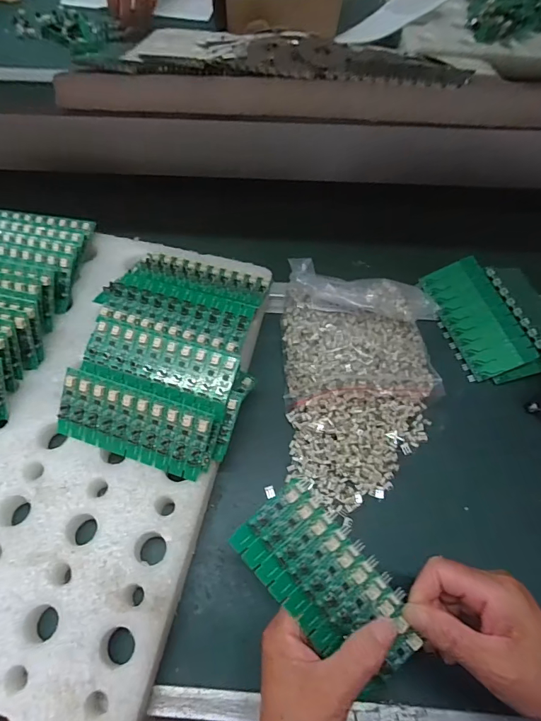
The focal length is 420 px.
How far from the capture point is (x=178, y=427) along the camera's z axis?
1.141ft

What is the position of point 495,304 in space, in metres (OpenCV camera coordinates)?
(0.243, -0.058, 0.474)

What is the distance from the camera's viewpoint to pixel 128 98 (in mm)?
521

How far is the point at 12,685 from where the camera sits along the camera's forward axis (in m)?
0.267

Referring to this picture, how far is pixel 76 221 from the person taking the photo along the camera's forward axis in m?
0.474

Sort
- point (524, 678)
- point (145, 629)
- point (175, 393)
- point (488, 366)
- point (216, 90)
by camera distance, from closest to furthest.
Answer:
point (524, 678), point (145, 629), point (175, 393), point (488, 366), point (216, 90)

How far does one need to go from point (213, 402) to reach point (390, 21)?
2.639ft

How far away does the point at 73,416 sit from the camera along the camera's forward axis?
1.181ft

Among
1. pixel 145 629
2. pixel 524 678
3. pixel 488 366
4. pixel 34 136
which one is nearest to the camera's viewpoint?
pixel 524 678

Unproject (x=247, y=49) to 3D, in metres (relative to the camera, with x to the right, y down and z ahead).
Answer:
(-0.032, -0.412, 0.591)

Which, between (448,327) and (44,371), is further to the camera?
(448,327)

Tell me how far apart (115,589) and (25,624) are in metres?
0.069

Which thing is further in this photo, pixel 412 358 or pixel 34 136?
pixel 34 136

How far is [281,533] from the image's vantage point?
27.6 centimetres

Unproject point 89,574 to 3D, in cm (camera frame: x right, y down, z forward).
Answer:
(-14.2, 16.8, 30.7)

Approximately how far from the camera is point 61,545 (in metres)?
0.318

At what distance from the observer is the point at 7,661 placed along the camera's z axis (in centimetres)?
27.4

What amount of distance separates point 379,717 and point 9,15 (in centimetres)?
119.3

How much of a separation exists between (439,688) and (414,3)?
102.0cm

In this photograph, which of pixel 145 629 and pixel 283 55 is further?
pixel 283 55

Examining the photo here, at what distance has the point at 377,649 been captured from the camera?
24.1 cm

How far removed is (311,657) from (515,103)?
0.551m

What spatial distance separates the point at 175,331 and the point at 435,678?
0.354 m
